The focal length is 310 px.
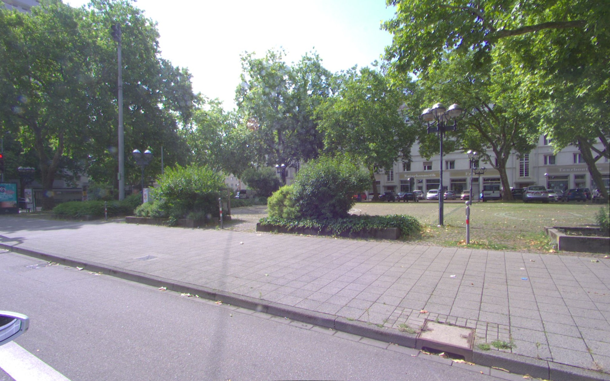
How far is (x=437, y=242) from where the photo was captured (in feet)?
26.2

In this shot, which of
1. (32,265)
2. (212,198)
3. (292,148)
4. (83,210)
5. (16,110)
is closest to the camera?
(32,265)

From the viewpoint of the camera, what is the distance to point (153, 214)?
539 inches

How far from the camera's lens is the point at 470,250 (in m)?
6.91

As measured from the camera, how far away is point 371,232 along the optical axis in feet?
28.2

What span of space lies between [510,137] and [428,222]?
37.8m

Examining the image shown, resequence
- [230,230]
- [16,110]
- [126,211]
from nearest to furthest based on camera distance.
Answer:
1. [230,230]
2. [126,211]
3. [16,110]

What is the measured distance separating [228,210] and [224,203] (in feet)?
1.95

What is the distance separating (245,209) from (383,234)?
1570 cm

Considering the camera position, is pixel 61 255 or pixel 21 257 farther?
pixel 21 257

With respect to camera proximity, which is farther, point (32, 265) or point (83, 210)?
point (83, 210)

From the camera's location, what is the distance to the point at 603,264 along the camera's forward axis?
545 cm

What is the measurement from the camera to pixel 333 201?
937 centimetres

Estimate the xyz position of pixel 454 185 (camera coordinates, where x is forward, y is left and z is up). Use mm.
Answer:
(61501, -29468, 2102)

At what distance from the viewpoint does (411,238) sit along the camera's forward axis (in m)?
8.39

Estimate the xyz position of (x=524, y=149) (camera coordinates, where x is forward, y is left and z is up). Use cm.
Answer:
(4056, -2841, 585)

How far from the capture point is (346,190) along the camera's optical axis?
9.25 meters

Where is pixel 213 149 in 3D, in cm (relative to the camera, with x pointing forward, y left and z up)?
(5106, 1497, 734)

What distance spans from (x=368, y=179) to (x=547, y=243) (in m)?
4.49

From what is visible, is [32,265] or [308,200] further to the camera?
[308,200]

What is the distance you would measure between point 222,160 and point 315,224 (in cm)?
5001

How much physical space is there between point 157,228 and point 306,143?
3755 cm

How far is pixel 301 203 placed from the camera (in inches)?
394
